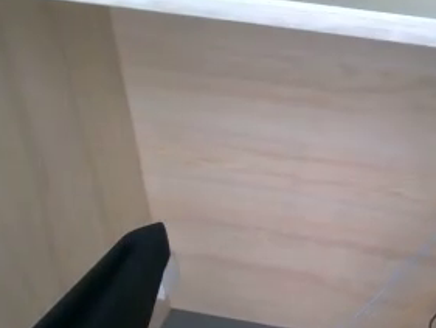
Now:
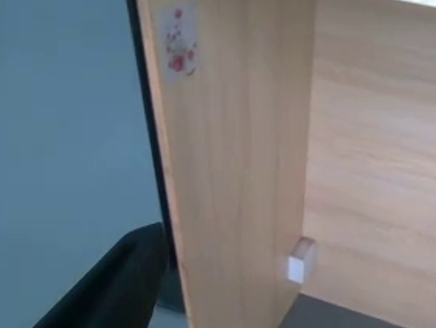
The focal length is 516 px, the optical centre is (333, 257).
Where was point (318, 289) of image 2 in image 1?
[188, 302]
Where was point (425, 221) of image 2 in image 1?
[275, 219]
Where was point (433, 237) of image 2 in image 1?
[286, 234]
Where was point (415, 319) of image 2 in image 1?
[290, 318]
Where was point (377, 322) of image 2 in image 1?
[254, 326]
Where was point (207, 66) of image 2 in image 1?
out of view
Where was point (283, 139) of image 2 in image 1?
[97, 153]
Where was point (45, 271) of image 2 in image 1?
out of view
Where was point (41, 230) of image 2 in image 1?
out of view
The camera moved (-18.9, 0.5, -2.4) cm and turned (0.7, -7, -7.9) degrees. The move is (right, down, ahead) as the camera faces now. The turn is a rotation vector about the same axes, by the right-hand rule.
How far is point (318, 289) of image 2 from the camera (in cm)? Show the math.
Match in image 1: (188, 302)
Lens distortion: small
Without the rotation = (188, 302) rotated by (-0.7, 7, 7.9) degrees = (249, 291)
Shift in x = 249 - 318 = -69 px
Pixels from centre = 249 - 333 = -84 px
Depth = (focal length * move right - pixels from centre * move ahead) / shift = (516 * (-18.9) - (-84) * (-2.4)) / (-69) = (-9752.4 - 201.6) / (-69) = -9954 / (-69) = 144.3 cm
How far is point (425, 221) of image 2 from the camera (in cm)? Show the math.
Match in image 1: (275, 219)
Lens distortion: small
Without the rotation = (275, 219) rotated by (-0.7, 7, 7.9) degrees = (343, 222)
Shift in x = 343 - 425 = -82 px
Pixels from centre = 343 - 333 = 10 px
Depth = (focal length * move right - pixels from centre * move ahead) / shift = (516 * (-18.9) - 10 * (-2.4)) / (-82) = (-9752.4 - (-24)) / (-82) = -9728.4 / (-82) = 118.6 cm
